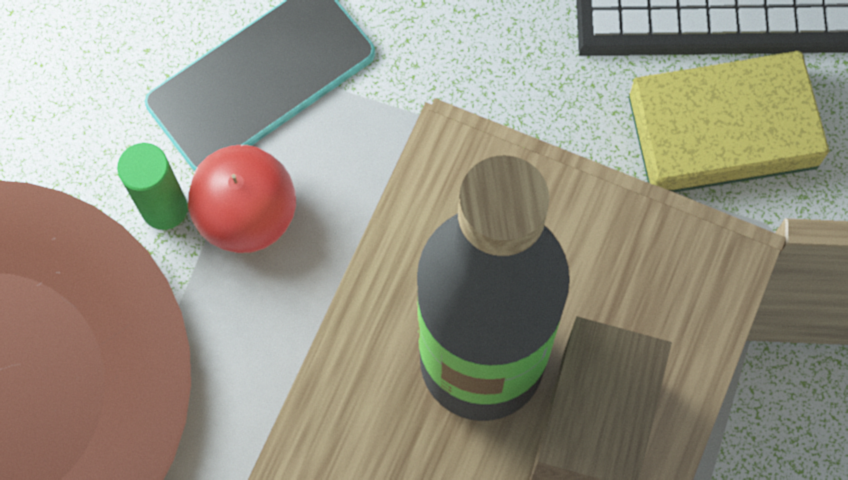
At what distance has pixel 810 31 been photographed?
960 mm

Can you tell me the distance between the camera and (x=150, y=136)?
3.135ft

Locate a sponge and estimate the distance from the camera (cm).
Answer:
[728, 122], 92.5 cm

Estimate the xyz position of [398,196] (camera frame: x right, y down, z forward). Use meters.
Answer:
(-0.013, -0.022, 0.736)

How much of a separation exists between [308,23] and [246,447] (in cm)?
28.0

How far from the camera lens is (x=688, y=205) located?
733mm

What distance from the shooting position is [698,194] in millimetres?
941

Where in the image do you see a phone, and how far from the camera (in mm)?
(259, 77), 959 mm

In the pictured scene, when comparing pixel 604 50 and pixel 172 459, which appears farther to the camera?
pixel 604 50

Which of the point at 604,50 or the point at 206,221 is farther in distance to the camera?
the point at 604,50

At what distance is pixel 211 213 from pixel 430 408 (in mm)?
241

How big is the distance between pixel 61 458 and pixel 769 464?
42.5 cm

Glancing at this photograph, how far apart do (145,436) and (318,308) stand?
13.1 cm

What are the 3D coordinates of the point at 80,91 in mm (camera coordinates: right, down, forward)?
(-224, -97, 966)

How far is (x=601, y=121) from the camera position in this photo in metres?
0.957

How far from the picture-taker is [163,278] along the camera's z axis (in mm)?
902

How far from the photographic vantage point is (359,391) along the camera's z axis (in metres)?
0.706

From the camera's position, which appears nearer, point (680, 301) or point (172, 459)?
point (680, 301)

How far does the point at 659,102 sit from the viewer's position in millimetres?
930
